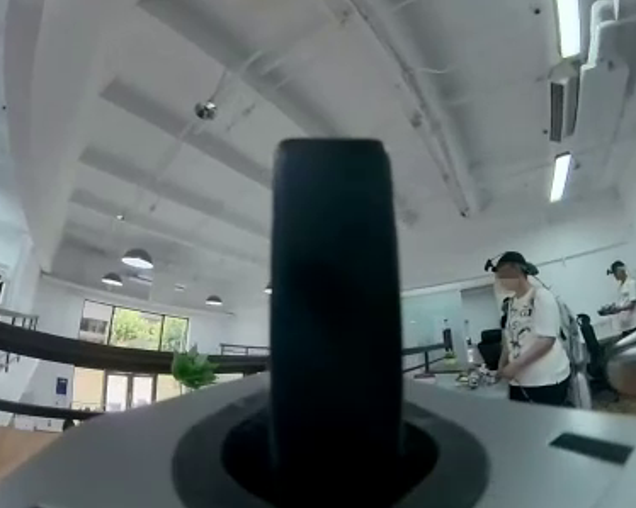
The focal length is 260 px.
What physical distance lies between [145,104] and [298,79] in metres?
2.061

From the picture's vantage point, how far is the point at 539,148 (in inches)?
110.19

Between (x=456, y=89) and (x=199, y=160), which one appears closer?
(x=456, y=89)

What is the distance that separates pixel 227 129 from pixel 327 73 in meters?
1.576

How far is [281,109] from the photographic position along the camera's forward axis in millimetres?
2721

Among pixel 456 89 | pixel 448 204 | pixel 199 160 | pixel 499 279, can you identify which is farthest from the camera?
pixel 448 204

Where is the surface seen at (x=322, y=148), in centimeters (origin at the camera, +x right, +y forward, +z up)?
(0.1, 6.1, 2.6)

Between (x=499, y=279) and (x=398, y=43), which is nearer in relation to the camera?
(x=499, y=279)

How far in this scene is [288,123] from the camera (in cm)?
300.9

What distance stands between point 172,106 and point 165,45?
0.869 m

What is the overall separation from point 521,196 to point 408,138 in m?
2.699

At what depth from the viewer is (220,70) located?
229.8 centimetres

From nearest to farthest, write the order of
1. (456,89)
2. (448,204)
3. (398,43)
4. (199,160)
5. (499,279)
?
(499,279) → (398,43) → (456,89) → (199,160) → (448,204)

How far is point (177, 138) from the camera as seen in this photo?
3.120 meters

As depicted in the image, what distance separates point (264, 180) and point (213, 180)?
0.909m

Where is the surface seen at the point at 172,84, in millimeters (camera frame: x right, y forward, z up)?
(-1719, 2403, 1985)

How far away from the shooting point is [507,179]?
3517 mm

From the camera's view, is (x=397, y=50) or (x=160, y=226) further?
(x=160, y=226)

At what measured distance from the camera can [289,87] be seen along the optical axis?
250.4 cm

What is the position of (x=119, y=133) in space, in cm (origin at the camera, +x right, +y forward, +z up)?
(-293.5, 297.7, 174.7)

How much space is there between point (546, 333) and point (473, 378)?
529mm

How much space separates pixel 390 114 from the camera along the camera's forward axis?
2.722 metres

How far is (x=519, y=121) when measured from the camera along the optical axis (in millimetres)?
2505
